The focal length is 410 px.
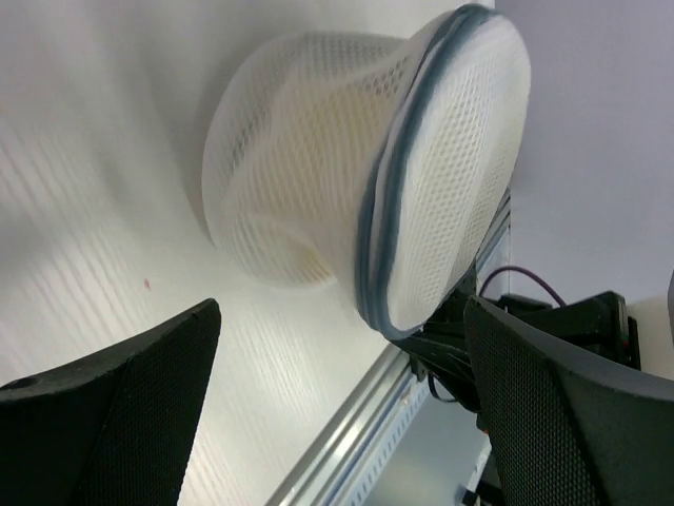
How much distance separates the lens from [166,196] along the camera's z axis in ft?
0.676

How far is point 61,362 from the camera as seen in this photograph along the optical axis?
0.581 ft

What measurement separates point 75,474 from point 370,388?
368 millimetres

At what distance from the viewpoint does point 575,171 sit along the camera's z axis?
2.135 ft

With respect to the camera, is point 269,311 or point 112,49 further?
point 269,311

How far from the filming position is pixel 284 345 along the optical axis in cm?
29.9

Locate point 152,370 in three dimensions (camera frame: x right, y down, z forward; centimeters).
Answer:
(-4.5, 2.7, 9.7)

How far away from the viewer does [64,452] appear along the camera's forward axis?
0.068 meters

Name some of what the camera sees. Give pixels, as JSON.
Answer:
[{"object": "laundry bag", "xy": [316, 179]}]

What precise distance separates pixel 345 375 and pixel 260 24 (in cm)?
28.5

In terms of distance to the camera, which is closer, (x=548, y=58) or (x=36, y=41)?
(x=36, y=41)

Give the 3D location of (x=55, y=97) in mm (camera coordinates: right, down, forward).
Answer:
(-113, -62, 161)

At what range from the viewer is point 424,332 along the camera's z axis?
0.263 metres

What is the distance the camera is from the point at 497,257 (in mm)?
737

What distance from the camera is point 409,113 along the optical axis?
12.8 centimetres

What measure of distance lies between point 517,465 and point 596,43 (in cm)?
63.0

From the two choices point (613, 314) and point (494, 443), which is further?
point (613, 314)

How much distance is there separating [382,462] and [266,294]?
0.297m
